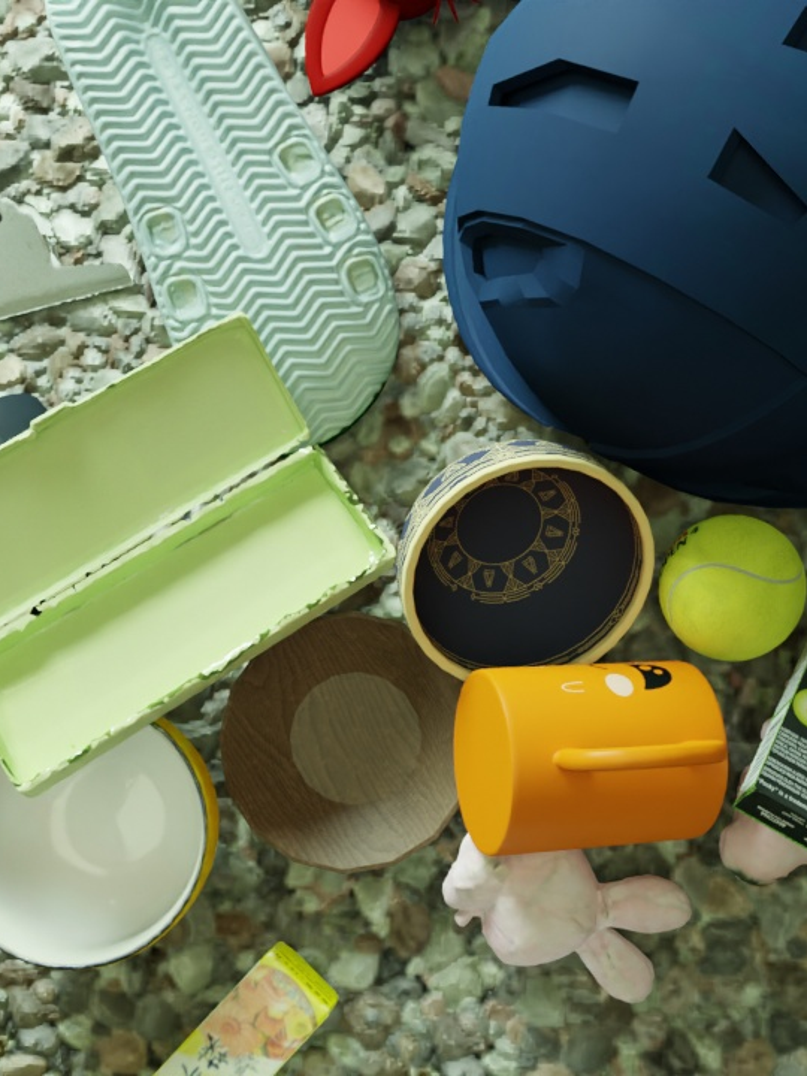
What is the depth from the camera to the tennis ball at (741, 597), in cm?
61.1
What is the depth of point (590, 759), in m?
0.533
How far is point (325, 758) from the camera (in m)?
0.616
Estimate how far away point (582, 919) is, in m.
0.592
